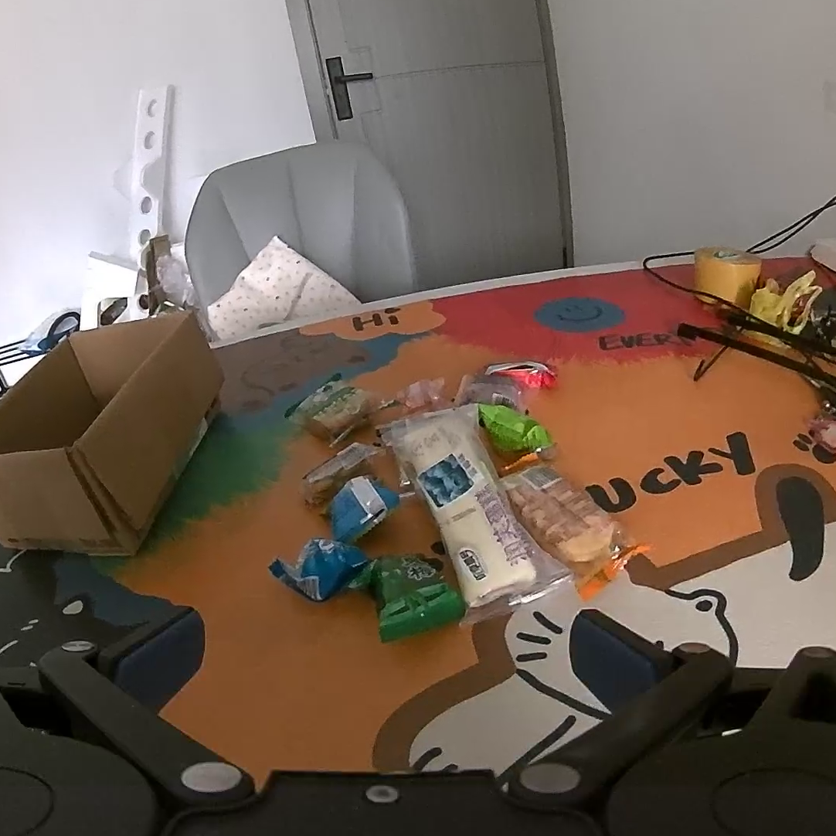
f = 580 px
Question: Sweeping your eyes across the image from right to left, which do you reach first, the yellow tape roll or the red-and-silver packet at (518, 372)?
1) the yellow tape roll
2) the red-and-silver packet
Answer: 1

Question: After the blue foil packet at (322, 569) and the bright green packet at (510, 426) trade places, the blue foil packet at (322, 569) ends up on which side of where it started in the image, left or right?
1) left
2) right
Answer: 2

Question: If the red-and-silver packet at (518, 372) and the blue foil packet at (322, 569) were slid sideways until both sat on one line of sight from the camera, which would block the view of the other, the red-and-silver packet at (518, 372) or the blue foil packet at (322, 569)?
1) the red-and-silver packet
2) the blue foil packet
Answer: 2

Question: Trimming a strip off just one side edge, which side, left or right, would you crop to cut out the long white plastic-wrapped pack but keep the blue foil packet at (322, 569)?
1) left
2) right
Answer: 2

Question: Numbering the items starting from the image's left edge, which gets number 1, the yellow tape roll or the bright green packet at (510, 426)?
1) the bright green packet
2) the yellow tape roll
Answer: 1

